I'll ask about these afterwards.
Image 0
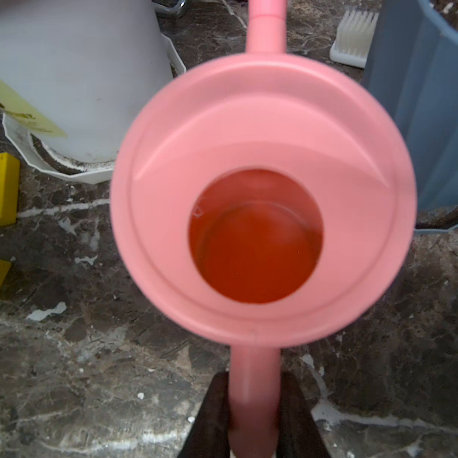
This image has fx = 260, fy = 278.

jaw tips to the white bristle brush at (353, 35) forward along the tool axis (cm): 23.3
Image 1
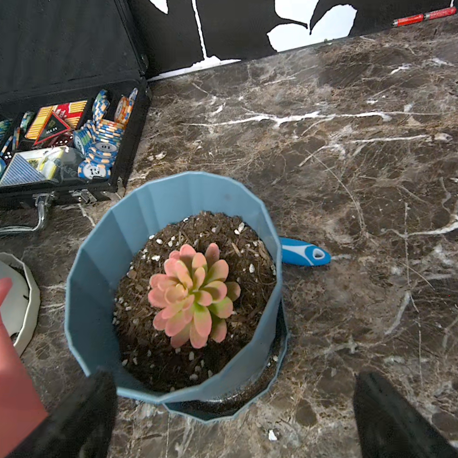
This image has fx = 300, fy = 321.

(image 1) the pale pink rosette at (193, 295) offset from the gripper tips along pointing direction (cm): 8.6
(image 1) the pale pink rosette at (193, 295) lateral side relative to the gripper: left
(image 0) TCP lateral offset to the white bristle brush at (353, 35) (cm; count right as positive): 9.5
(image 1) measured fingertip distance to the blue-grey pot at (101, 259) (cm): 15.6
